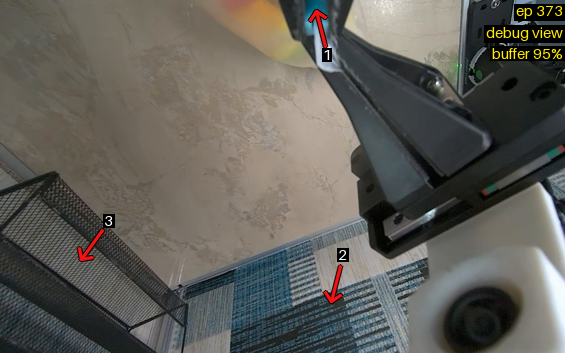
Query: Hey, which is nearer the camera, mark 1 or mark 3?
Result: Mark 1 sits closer.
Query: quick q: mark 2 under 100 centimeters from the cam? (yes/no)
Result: Yes.
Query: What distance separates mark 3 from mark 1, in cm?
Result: Best guess: 60.6 centimeters.
